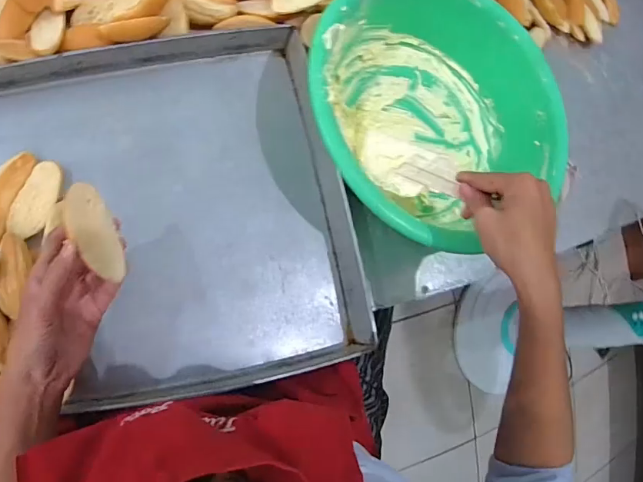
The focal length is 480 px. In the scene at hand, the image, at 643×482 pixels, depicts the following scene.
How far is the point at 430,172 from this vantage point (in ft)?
1.40

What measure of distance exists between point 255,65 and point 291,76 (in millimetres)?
45

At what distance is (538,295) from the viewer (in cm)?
34.6

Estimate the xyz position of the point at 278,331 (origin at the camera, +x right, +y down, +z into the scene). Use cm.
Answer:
(-4.2, 9.5, 49.2)

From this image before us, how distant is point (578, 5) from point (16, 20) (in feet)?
2.72

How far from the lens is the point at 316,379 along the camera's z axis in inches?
19.84

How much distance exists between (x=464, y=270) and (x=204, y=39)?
1.329 ft

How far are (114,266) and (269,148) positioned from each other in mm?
230

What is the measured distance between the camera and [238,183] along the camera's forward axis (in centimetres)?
49.8

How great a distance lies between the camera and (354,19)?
466 millimetres

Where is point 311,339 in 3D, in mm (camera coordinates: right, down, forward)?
(-9, 105, 499)

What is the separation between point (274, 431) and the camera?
29.2 cm

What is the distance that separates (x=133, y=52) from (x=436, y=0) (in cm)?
35.4

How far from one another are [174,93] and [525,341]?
436 millimetres

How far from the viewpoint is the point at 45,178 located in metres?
0.43

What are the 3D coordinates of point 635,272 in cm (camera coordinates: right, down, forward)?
(113.5, 16.3, 142.5)

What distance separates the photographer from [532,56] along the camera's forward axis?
516mm

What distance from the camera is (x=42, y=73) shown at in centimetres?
42.2
